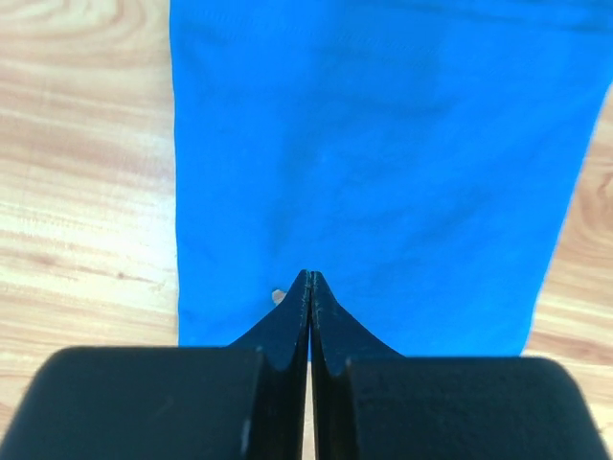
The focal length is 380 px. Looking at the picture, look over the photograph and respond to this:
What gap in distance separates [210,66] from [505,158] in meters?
0.146

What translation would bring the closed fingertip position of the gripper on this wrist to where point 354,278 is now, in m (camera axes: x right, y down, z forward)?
(0.023, 0.003, 0.043)

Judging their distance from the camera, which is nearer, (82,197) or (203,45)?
(203,45)

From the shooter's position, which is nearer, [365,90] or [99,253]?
[365,90]

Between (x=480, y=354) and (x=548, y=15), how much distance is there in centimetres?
17.4

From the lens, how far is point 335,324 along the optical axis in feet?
0.303

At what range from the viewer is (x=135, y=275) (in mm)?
198

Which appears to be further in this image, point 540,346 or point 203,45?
point 540,346

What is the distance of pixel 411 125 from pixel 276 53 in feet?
0.226

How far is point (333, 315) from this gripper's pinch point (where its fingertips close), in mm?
51

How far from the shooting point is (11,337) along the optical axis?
20.1cm

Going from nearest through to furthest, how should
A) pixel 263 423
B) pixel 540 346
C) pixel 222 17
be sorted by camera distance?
pixel 263 423, pixel 222 17, pixel 540 346

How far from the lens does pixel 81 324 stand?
7.97 inches

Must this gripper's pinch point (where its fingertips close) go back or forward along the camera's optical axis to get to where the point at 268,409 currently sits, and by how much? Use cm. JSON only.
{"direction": "back", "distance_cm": 10.8}

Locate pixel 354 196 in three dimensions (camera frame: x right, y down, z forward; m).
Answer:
(0.020, -0.017, 0.181)

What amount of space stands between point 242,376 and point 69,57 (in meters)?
0.192

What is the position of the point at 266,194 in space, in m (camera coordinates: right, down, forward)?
(-0.022, -0.018, 0.177)

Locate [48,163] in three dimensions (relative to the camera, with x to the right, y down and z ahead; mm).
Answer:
(-127, -33, 177)

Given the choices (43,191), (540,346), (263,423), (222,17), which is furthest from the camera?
(540,346)

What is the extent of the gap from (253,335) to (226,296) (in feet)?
0.362

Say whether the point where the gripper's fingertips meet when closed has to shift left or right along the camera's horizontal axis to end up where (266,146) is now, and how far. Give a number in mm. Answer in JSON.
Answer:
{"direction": "left", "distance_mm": 20}

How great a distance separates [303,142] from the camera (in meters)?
0.171

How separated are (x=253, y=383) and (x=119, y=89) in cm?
18.1

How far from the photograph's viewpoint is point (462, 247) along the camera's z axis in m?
0.193

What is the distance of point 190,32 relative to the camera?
0.160 m

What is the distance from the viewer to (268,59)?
16.3 centimetres

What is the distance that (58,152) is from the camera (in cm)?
17.6
